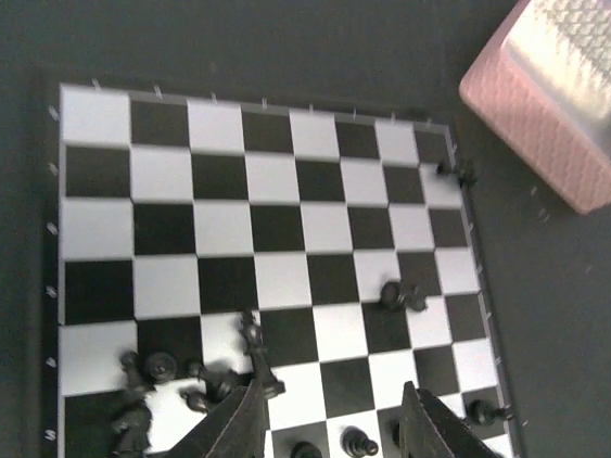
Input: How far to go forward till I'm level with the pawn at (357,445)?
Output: 0.093 metres
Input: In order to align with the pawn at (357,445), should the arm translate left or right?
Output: right
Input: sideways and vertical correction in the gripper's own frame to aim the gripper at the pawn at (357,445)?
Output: 0.012 metres right / 0.118 metres down
